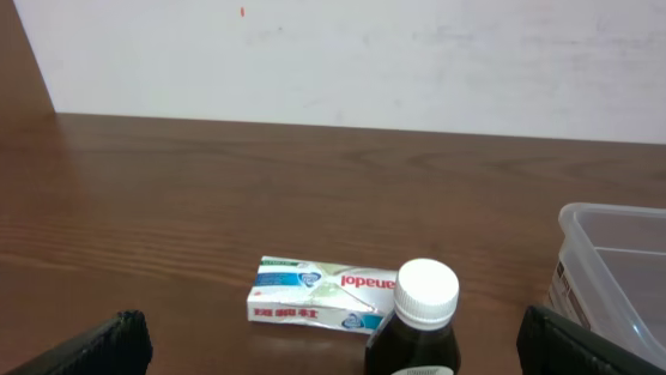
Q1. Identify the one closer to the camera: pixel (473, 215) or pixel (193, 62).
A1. pixel (473, 215)

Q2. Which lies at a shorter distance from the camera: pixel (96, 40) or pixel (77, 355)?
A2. pixel (77, 355)

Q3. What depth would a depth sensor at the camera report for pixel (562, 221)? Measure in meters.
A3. 0.243 m

